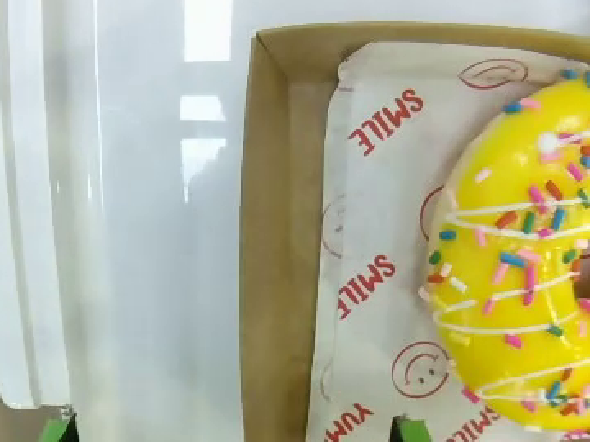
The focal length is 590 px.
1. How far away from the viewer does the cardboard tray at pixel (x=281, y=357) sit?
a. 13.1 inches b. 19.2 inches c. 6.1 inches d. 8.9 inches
c.
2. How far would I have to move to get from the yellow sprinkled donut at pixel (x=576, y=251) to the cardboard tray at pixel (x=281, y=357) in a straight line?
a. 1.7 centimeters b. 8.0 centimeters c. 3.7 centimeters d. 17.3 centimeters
b.
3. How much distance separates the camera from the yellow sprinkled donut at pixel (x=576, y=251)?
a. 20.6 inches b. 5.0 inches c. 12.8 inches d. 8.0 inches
b.
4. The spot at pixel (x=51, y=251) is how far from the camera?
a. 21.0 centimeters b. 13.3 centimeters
b.
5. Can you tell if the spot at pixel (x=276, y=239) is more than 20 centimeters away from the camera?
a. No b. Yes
a.
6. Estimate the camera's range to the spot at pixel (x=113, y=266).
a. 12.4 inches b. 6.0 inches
b.
